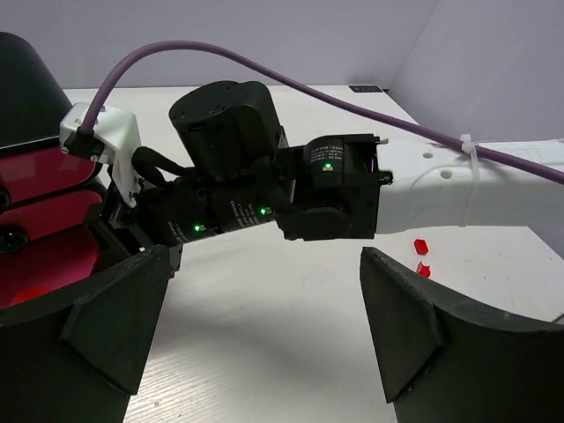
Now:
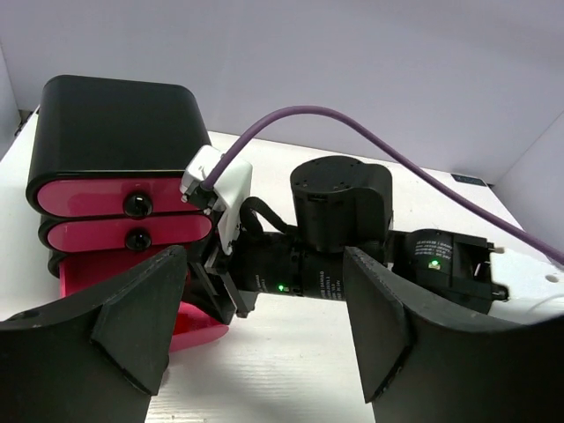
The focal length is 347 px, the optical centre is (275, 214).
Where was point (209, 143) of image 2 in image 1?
[68, 100]
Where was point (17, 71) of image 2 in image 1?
out of view
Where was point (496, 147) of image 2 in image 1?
[384, 50]
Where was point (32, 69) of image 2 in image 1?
out of view
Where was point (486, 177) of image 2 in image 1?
[381, 83]
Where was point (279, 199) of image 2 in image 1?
[179, 150]
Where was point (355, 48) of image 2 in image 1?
out of view
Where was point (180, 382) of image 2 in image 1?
hidden
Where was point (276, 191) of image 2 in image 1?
[173, 142]
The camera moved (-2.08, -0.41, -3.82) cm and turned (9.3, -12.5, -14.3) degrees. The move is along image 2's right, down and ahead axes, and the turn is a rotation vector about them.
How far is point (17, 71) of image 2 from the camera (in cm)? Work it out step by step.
Same point in image 1: out of view, so can't triangulate
Estimated depth ~ 61.0 cm
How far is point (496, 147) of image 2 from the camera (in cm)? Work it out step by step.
Same point in image 1: (384, 50)
Lens distortion: small
With the camera's turn undone = (384, 50) rotated by (-9.3, 12.5, 14.3) degrees = (499, 143)
Disparity in y = 143 - 147 = -4 px, too small to triangulate
Estimated depth ~ 90.4 cm
